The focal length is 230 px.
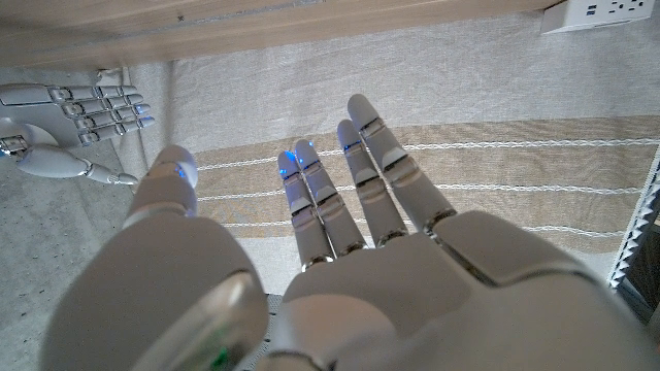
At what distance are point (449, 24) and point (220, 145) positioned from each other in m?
0.72

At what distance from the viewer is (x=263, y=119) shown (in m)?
0.71

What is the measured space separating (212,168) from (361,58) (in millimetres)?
589

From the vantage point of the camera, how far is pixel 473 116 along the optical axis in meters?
0.59

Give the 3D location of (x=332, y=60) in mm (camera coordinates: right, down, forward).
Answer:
(21, -323, 617)

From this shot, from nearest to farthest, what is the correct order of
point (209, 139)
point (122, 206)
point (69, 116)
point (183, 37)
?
point (69, 116)
point (183, 37)
point (209, 139)
point (122, 206)

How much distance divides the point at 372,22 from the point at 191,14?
0.35m

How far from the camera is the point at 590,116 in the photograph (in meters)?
0.54

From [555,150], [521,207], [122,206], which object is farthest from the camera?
[122,206]

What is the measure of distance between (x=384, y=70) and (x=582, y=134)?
0.49 meters

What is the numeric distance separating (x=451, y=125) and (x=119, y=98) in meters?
0.73

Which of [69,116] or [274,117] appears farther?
[274,117]

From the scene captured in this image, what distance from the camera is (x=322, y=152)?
707mm

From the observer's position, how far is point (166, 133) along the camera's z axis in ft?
2.63

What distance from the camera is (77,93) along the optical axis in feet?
1.18

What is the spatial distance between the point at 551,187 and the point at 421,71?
1.448ft

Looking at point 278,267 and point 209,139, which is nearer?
point 209,139

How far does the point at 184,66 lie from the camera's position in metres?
0.70

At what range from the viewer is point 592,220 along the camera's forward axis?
607 mm

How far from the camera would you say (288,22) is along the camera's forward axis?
44.4 centimetres

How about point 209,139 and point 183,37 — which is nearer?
point 183,37

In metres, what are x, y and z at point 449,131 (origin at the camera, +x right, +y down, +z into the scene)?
(0.332, -0.147, 0.614)

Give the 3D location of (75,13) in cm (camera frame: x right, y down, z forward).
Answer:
(-35.4, -23.1, 32.7)
